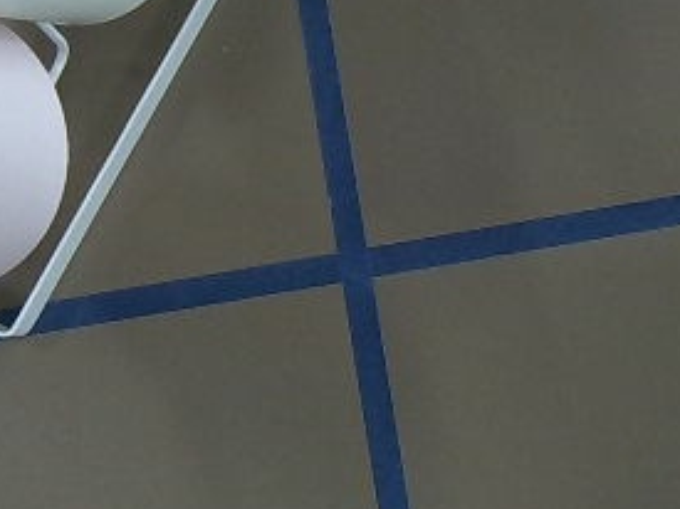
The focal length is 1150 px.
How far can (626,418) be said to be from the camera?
36.7cm

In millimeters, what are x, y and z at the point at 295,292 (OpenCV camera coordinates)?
(-14, 12, 379)

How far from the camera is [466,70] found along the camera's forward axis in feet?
1.240

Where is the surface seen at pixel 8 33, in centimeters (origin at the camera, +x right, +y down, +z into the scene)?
(-8.3, -5.6, 29.3)

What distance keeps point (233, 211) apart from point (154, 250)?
0.095 feet

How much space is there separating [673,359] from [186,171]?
0.171m

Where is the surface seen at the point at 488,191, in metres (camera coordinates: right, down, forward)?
(0.049, -0.021, 0.375)

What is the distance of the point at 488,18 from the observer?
14.89 inches

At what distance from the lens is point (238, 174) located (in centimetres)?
38.3

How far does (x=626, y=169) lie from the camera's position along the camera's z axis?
0.371 metres

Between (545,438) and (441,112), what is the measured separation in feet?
0.366

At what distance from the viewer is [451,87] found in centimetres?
37.8

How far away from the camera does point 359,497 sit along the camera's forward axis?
37.4 centimetres

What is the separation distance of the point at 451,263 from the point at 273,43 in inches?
3.72

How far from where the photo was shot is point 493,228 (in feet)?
1.230

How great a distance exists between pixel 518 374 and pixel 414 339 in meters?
0.035

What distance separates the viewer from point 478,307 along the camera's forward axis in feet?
1.225
